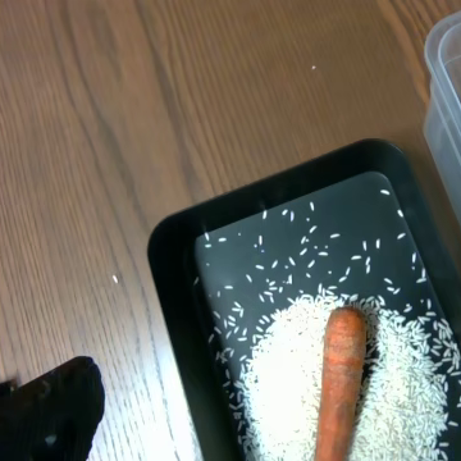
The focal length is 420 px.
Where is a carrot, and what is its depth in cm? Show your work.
Location: (346, 333)
Opposite edges: (322, 383), (360, 386)
Apparent span = sqrt((360 - 322)^2 + (386 - 383)^2) = 38 px
Actual span ≈ 2.5 cm
Distance from the camera = focal length * actual span / apparent span = 420 * 2.5 / 38 = 27.6 cm
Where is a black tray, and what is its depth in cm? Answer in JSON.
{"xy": [201, 264], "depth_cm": 31.9}
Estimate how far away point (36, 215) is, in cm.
35.4
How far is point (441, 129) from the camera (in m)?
0.25
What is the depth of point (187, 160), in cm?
33.8
